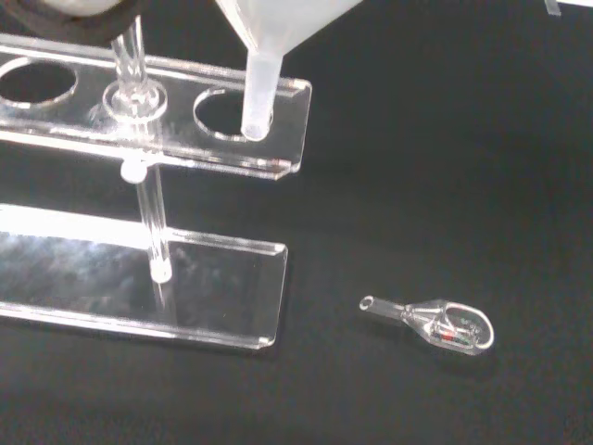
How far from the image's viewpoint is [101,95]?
1.066 ft

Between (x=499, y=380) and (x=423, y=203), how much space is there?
0.18 m

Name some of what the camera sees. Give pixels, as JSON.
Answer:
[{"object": "small glass scoop", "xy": [443, 324]}]

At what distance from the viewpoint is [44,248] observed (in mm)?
473

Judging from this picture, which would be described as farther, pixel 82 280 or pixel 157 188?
pixel 82 280

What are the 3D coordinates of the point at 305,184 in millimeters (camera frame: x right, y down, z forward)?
(6, -38, 554)

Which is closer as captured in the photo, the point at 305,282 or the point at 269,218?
the point at 305,282

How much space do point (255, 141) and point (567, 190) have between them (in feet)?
1.33

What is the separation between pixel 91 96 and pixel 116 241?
0.19m

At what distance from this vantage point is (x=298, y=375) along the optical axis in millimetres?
429

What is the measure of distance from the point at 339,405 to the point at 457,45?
0.51 meters

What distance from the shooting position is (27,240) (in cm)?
47.7

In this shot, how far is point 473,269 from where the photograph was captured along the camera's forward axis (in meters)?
0.51

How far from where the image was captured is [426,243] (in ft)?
1.72

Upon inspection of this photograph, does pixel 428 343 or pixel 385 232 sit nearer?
pixel 428 343

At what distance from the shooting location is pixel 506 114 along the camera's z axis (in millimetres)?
657

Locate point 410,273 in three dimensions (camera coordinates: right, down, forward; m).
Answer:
(0.099, 0.045, 0.500)

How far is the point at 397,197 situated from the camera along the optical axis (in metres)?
0.56
